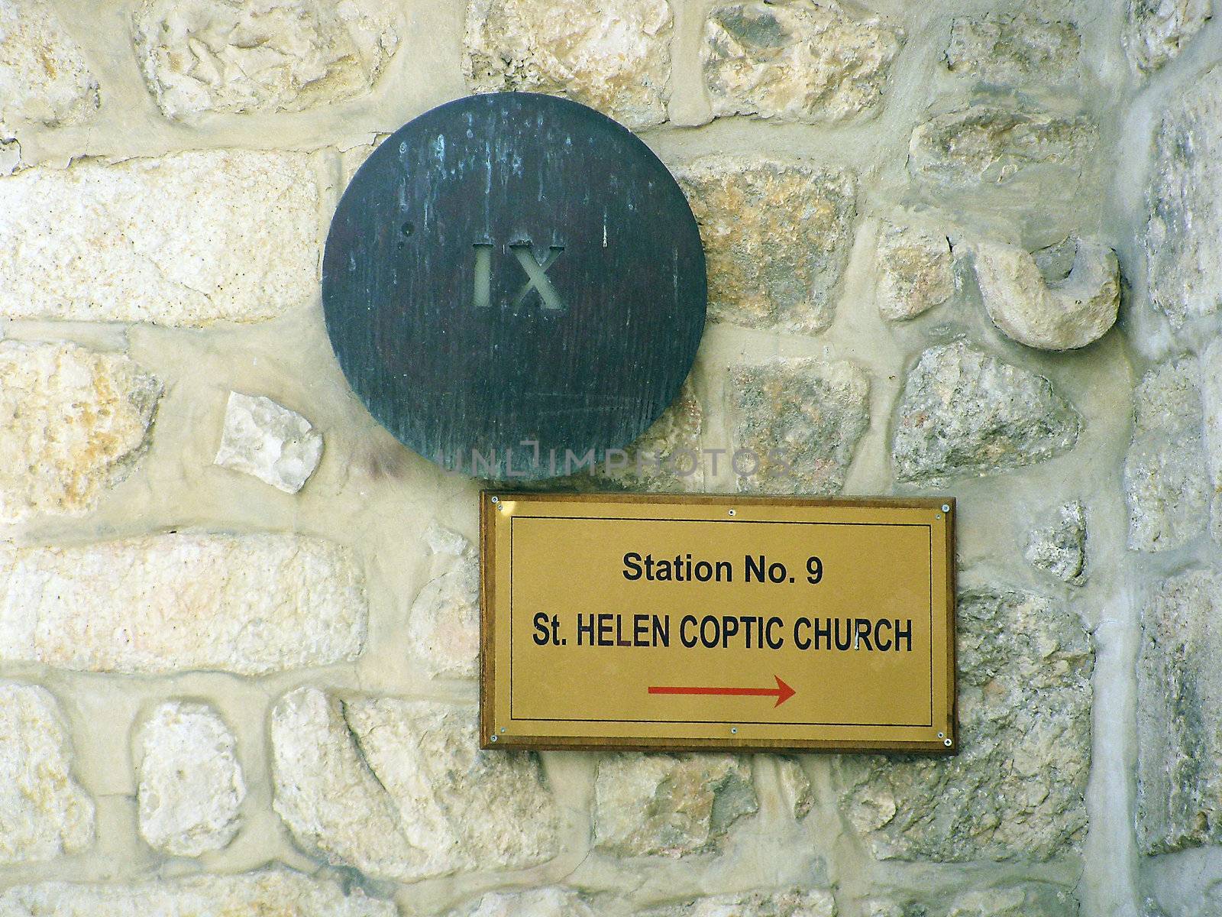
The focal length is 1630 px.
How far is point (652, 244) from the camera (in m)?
2.100
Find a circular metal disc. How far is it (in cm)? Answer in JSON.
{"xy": [513, 284], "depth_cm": 208.0}
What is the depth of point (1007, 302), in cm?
216.7
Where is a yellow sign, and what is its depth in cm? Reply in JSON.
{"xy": [719, 623], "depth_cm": 213.5}
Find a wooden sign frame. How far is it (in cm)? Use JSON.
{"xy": [747, 729], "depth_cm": 213.4}
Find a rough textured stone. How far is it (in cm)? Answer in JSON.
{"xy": [406, 789], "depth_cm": 212.1}
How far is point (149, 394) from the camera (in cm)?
213.8
